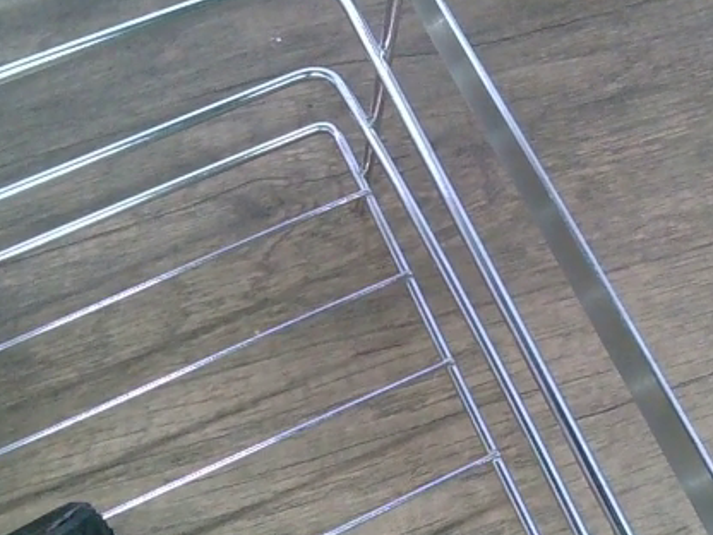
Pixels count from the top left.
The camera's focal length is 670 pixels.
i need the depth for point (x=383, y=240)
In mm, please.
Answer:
Roughly 236 millimetres.
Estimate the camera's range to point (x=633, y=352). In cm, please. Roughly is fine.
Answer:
11 centimetres, roughly.
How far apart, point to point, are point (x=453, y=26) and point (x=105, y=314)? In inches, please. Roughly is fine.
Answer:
About 6 inches.
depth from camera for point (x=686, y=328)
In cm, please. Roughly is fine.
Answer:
I'd estimate 21 centimetres.
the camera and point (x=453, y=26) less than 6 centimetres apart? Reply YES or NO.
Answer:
NO
